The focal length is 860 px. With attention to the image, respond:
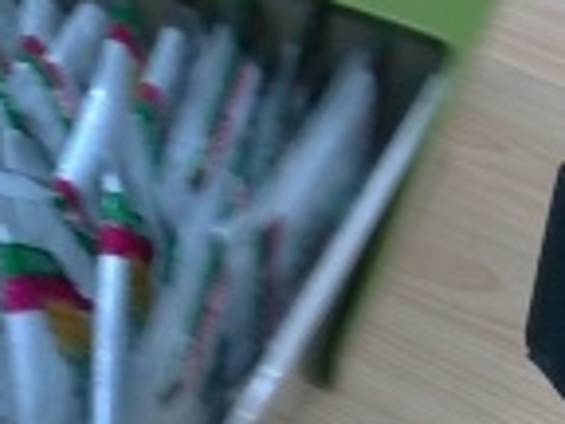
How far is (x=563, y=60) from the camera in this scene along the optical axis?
38.4 centimetres

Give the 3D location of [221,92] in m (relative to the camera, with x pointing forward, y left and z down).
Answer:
(0.198, 0.014, -0.028)

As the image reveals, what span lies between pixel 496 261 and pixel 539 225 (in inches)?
0.97

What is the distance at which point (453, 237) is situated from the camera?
307mm

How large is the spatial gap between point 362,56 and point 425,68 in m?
0.021

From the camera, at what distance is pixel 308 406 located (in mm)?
255

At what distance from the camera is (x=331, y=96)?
7.32 inches

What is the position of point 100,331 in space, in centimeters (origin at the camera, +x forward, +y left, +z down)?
(16.5, 3.6, 2.3)

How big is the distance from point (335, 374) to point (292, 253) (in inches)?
3.52

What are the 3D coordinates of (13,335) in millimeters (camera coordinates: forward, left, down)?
(156, 51, 23)

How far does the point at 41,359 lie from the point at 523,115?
0.251m

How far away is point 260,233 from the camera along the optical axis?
16.4cm

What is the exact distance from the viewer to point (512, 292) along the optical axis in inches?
11.64

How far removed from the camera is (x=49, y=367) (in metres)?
0.157

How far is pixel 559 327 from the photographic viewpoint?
101mm

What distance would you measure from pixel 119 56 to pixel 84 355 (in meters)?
0.074

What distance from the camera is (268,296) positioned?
0.585 feet
